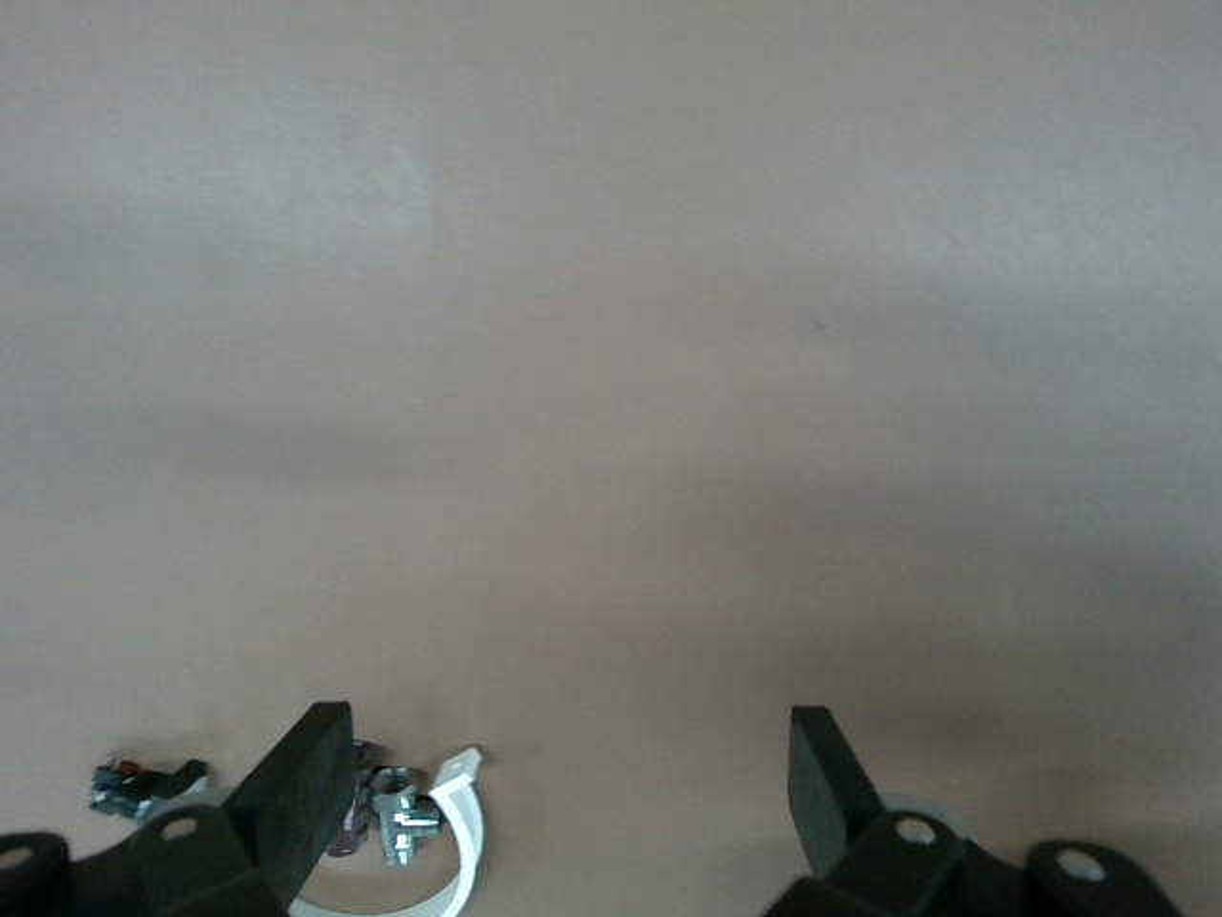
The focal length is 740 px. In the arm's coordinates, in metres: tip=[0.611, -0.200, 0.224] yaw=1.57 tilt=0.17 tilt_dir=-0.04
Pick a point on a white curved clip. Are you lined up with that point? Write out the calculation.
White curved clip: pixel (451, 791)
Spot straight below the gripper: (599, 473)
Gap right in the image: about -0.089 m
Gap up in the image: about -0.185 m
Image right, in the arm's axes = (cos(yaw), sin(yaw)) = (cos(1.57), sin(1.57)) = (0.001, 1.000)
Image up, in the arm's axes = (-sin(yaw), cos(yaw)) = (-1.000, 0.001)
Move = gap right * image right + gap up * image up = -0.089 * (0.001, 1.000) + (-0.185) * (-1.000, 0.001) = (0.185, -0.089) m
New position = tip + move = (0.611, -0.200) + (0.185, -0.089) = (0.796, -0.289) m
Length of the move = sqrt(0.185^2 + (-0.089)^2) = 0.205 m
Lined up (within 0.02 m)? 0.205 >= 0.02, so no
